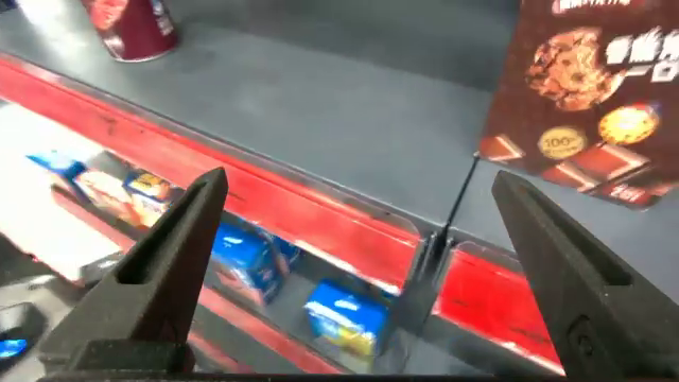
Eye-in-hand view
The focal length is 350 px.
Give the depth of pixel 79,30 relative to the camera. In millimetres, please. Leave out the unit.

375

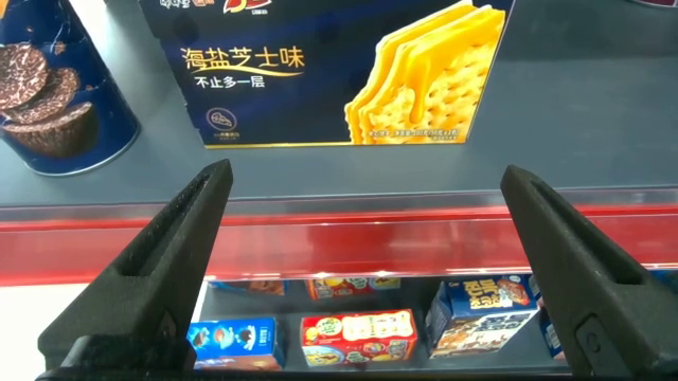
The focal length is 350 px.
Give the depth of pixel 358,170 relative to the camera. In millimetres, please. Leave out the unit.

193

